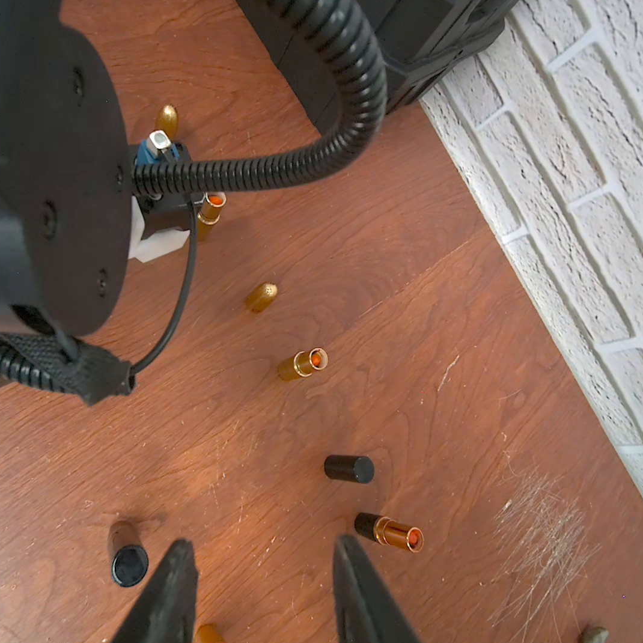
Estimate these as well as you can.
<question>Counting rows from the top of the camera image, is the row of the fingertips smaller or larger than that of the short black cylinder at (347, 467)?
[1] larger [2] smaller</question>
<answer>1</answer>
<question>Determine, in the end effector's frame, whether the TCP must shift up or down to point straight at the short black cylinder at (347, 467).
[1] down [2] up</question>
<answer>1</answer>
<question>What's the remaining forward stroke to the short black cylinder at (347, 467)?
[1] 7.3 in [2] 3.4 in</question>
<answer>1</answer>
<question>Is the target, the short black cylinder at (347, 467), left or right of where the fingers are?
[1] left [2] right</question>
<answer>2</answer>
